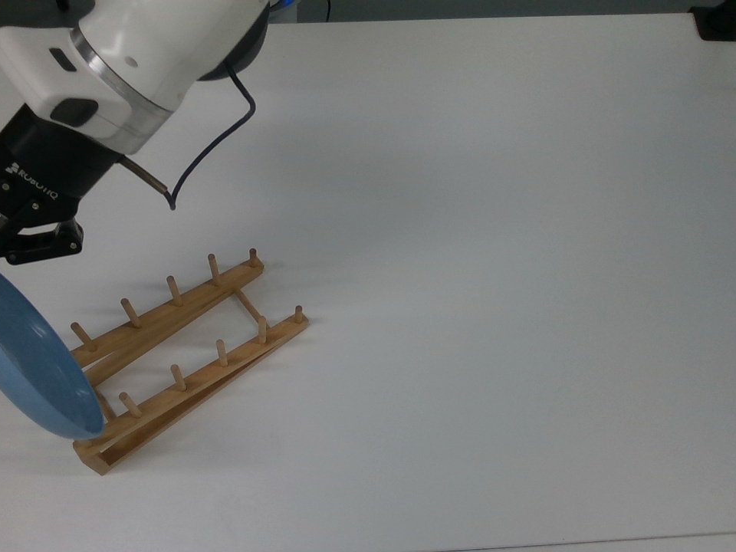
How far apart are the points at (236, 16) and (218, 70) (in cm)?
13.2
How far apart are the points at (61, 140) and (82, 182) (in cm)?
3.9
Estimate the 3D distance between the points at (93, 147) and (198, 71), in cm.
9.4
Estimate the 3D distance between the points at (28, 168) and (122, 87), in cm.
9.3
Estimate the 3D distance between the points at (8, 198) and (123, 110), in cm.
12.8
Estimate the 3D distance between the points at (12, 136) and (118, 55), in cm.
10.3
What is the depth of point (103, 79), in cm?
45.5
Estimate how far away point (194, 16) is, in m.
0.446
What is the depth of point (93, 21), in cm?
46.1
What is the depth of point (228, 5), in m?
0.450
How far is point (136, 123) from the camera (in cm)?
48.3
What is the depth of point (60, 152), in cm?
48.5
